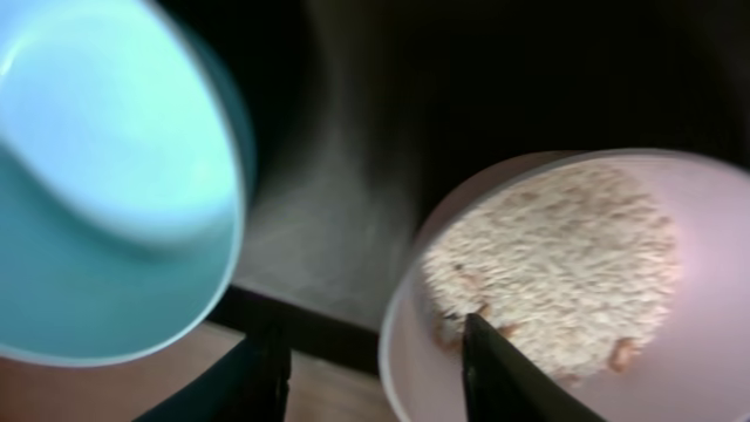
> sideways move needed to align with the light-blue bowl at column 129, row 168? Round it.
Should be 0.09 metres left.
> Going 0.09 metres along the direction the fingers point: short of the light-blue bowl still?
no
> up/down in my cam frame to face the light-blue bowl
Needs to go up.
